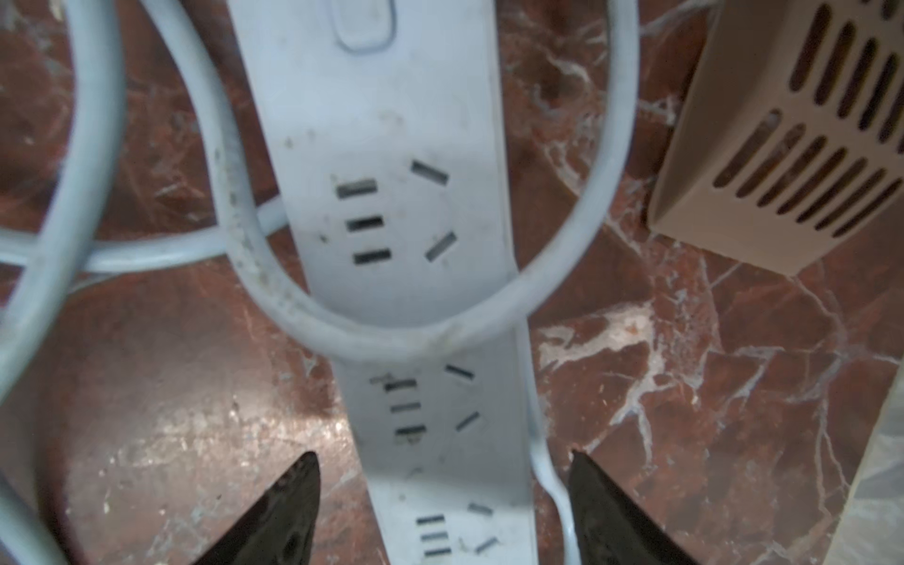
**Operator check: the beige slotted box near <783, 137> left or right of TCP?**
Hmm, right.

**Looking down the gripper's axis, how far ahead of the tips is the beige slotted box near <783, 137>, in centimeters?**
About 4 centimeters, forward only.

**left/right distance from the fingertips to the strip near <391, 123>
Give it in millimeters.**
About 10 millimeters to the left, I think.

